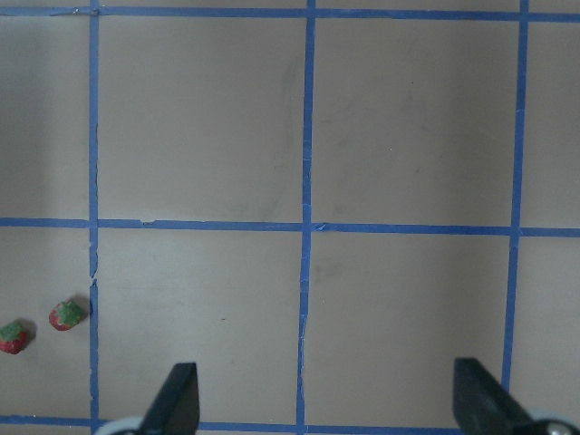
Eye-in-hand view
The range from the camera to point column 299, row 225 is 48 centimetres.
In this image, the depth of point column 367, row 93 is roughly 47 centimetres.
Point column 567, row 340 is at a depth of 48 centimetres.
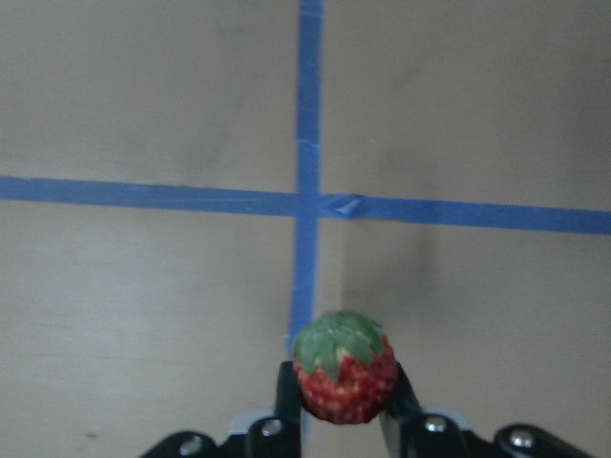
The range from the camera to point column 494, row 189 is 19 centimetres.
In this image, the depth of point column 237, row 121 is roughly 18 centimetres.
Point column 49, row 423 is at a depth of 20 centimetres.
